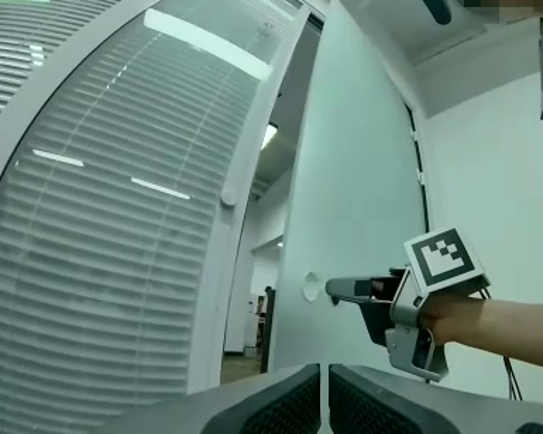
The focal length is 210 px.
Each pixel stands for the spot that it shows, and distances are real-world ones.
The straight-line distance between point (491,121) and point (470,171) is 0.386 m.
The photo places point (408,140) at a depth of 0.995 m.
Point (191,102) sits 0.439 m from the camera.
